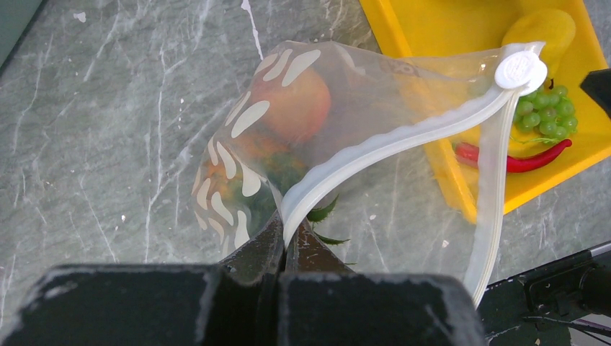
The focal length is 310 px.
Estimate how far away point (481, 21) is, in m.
0.415
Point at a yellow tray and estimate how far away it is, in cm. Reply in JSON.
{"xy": [423, 28], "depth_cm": 40.0}
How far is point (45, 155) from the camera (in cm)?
32.6
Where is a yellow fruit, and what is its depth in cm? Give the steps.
Position in the image: (546, 25)
Endpoints: (519, 18), (565, 51)
Apparent span = √((565 - 519)² + (51 - 18)²) = 57 px
Real span ≈ 6.6 cm
Depth = focal length · real span / apparent span = 310 · 6.6 / 57 = 35.9 cm
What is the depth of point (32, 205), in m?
0.323
